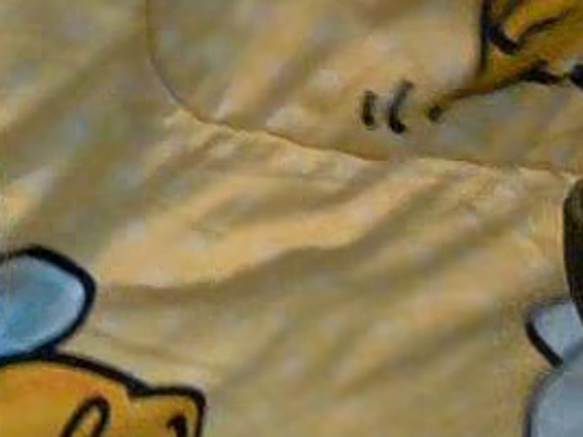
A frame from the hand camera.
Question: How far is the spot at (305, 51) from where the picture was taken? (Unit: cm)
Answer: 39.8

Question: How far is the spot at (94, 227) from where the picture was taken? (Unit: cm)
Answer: 35.1

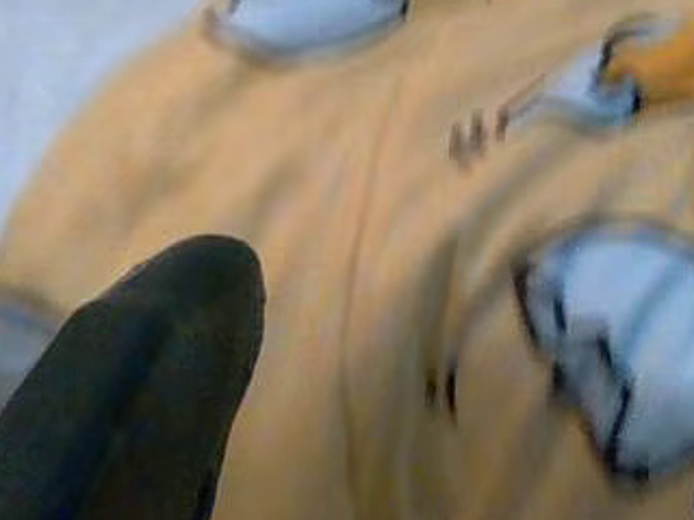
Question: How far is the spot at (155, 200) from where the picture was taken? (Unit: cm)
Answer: 44.2

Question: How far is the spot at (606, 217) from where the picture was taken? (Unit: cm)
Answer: 37.7

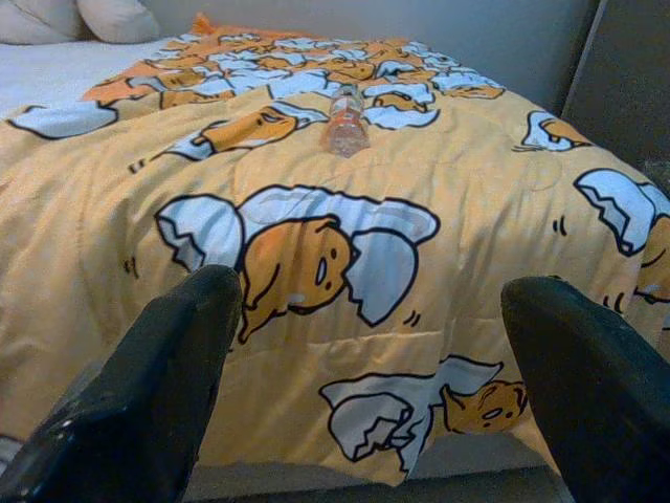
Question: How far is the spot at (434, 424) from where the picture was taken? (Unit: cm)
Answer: 59.0

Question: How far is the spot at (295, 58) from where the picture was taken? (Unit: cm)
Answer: 109.5

